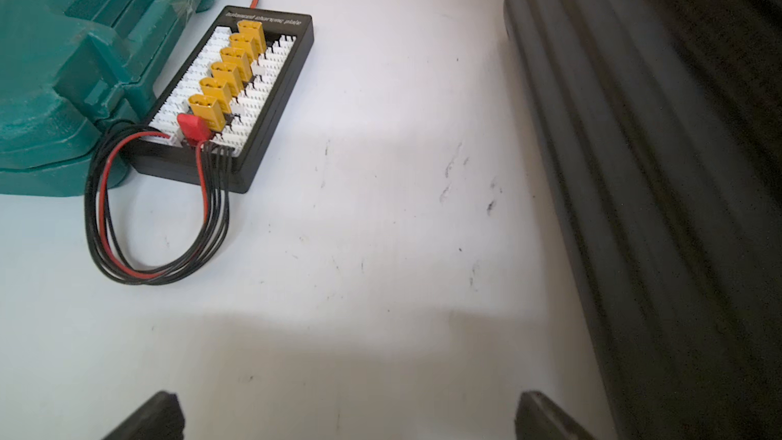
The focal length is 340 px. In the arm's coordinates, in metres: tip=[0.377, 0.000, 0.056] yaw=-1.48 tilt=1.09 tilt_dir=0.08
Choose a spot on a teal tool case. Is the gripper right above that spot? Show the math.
Teal tool case: pixel (23, 17)
Spot straight below the gripper: (347, 427)
Offset right in the image ≈ -0.167 m
Offset up in the image ≈ 0.166 m
Image right, in the arm's axes = (cos(yaw), sin(yaw)) = (cos(-1.48), sin(-1.48)) = (0.091, -0.996)
Image up, in the arm's axes = (-sin(yaw), cos(yaw)) = (0.996, 0.091)
Move = offset right × image right + offset up × image up = -0.167 × (0.091, -0.996) + 0.166 × (0.996, 0.091) = (0.150, 0.181) m
Target = tip + move = (0.377, 0.000) + (0.150, 0.181) = (0.527, 0.181) m
Length of the move = √(0.150² + 0.181²) = 0.235 m
Lined up (within 0.02 m)? 0.235 ≥ 0.02, so no
